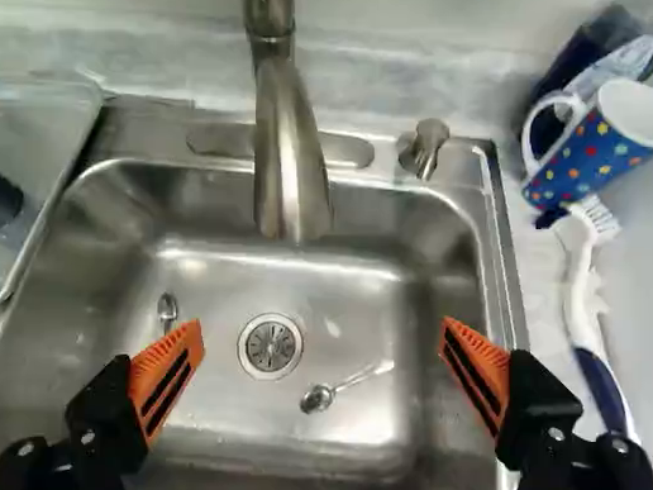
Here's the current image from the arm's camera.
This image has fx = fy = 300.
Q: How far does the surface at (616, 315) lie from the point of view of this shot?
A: 325 mm.
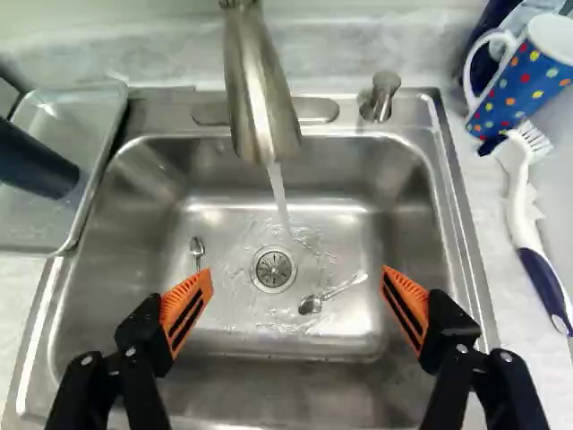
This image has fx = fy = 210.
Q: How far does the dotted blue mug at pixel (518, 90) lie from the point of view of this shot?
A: 257 mm.
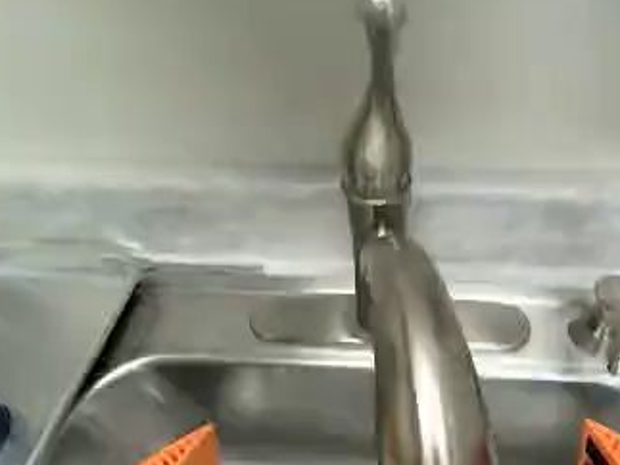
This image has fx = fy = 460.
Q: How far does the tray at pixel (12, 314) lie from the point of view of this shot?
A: 515 mm.
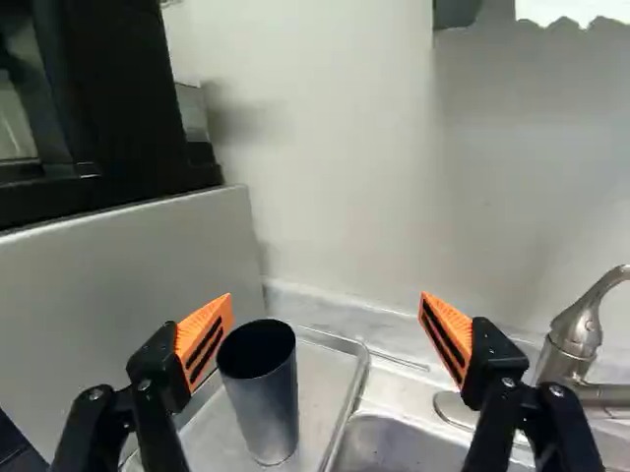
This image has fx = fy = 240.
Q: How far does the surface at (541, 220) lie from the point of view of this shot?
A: 327 mm.
